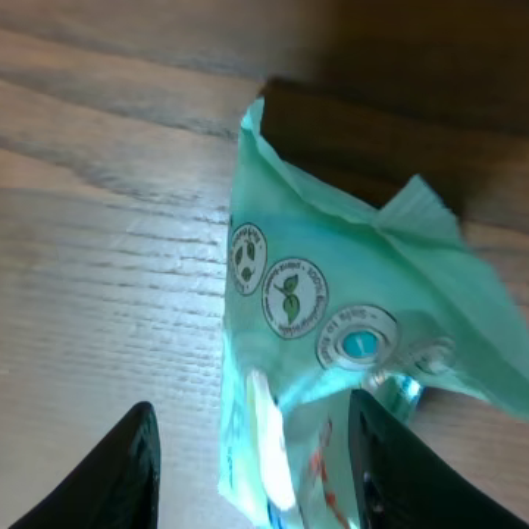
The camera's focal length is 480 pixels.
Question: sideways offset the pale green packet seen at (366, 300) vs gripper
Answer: 0.022 meters to the right.

